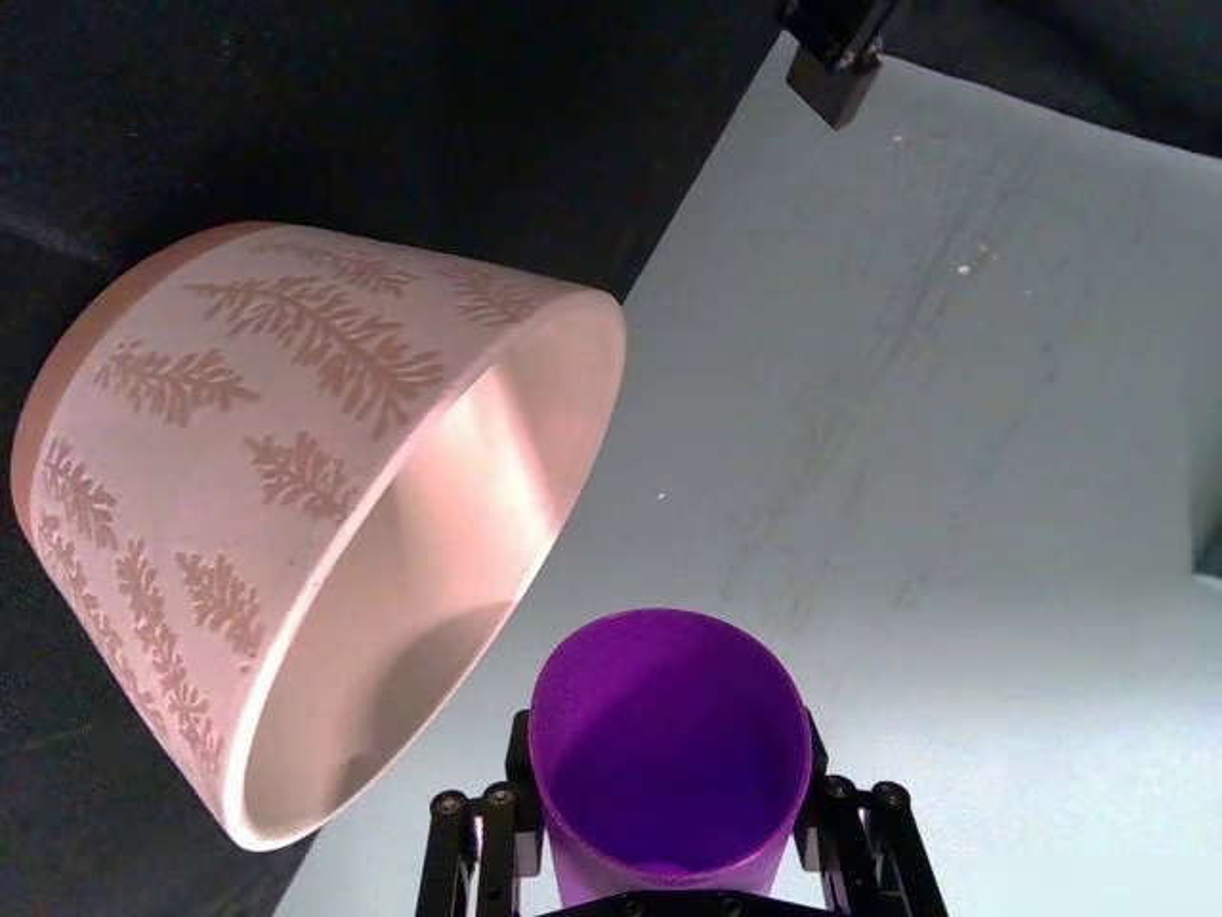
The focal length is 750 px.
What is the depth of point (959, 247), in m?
0.706
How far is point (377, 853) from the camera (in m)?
0.751
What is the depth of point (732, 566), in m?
0.713
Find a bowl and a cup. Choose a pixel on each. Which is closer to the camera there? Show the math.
Bowl: pixel (289, 518), depth ≈ 10.8 cm
Cup: pixel (669, 767), depth ≈ 16.6 cm
Depths: 10.8 < 16.6
Closer to the camera: bowl
